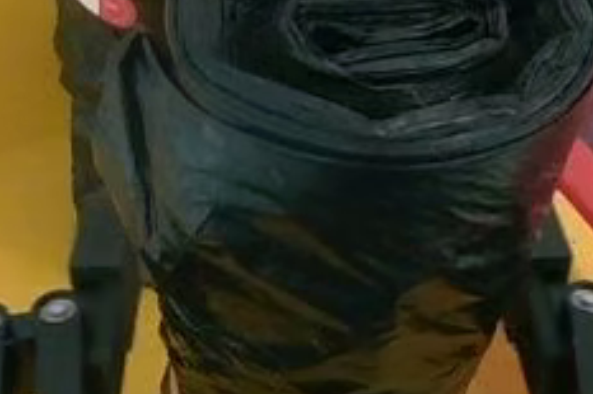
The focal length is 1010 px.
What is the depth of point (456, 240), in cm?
11.5
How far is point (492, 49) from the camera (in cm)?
10.5
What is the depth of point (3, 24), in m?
0.267
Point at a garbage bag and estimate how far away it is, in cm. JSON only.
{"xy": [329, 161], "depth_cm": 10.6}
